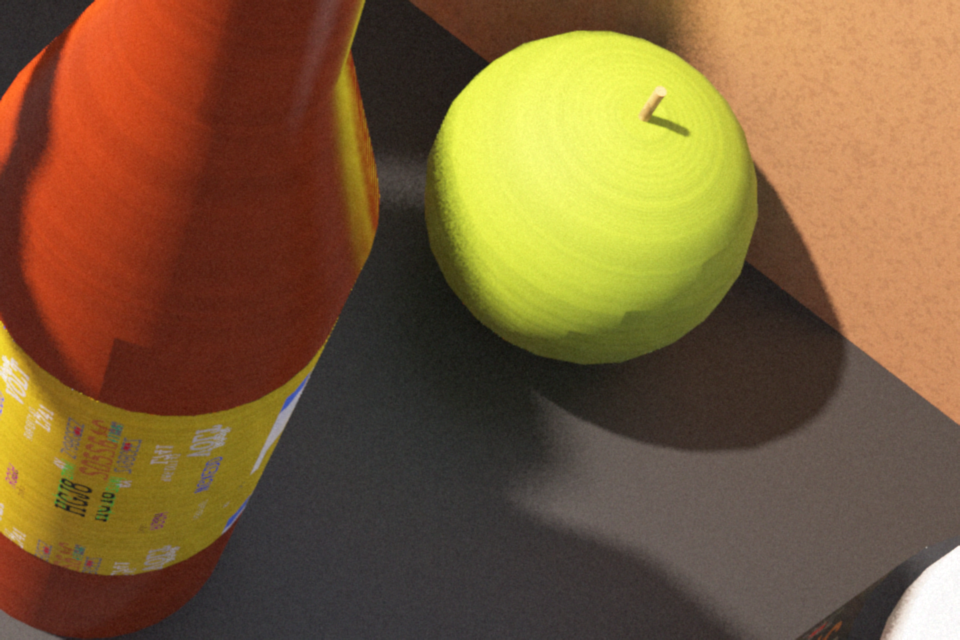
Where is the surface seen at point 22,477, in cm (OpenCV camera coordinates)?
(-8.0, 2.7, 33.7)

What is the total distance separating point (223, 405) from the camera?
30.3cm

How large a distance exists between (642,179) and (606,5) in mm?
66

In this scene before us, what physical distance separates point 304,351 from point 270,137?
2.10 inches

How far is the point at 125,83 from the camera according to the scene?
0.839 feet

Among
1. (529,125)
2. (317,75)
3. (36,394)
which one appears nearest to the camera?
(317,75)

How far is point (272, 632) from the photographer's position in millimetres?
412

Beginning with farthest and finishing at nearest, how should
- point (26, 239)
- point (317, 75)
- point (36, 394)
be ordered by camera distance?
point (36, 394), point (26, 239), point (317, 75)

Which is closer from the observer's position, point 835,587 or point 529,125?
point 529,125

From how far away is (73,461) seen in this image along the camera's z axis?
321 mm

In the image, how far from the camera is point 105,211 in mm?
267

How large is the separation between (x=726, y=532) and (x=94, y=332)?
212 mm

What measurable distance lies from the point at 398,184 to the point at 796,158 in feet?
0.314

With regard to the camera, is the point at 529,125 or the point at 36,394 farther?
the point at 529,125

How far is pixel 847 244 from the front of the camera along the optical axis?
1.524 feet

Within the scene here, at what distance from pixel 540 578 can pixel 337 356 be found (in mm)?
69

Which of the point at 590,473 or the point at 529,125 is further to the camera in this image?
the point at 590,473

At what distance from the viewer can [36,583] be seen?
376mm

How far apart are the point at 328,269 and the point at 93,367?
3.9cm

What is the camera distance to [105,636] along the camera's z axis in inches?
15.75

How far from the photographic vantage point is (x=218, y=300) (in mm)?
276

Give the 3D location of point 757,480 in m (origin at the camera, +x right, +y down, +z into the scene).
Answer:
(0.066, 0.038, 0.462)

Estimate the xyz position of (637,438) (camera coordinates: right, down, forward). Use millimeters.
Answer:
(37, 28, 458)
